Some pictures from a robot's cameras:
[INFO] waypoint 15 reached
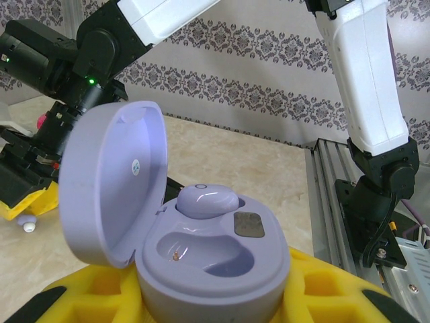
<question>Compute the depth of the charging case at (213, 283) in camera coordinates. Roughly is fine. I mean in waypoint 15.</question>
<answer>5 centimetres</answer>
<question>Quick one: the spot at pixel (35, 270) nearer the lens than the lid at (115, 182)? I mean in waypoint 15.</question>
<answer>no</answer>
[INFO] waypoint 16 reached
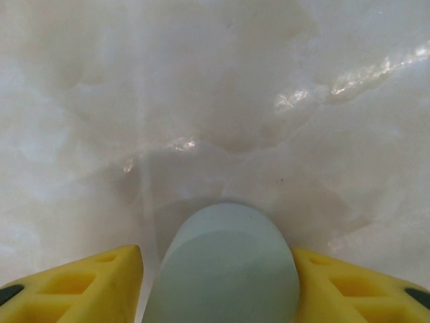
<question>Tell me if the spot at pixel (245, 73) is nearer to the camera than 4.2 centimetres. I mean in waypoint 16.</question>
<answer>no</answer>
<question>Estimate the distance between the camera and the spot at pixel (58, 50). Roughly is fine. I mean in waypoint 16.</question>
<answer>8 centimetres</answer>
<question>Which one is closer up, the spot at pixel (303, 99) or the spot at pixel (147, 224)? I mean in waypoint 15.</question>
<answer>the spot at pixel (147, 224)</answer>
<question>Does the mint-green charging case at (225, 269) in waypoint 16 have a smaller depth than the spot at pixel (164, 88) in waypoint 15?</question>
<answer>yes</answer>
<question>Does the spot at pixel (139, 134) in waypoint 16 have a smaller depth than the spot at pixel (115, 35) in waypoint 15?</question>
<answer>yes</answer>
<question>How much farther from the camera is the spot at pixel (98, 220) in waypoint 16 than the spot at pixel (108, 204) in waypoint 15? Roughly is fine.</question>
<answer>3 centimetres</answer>
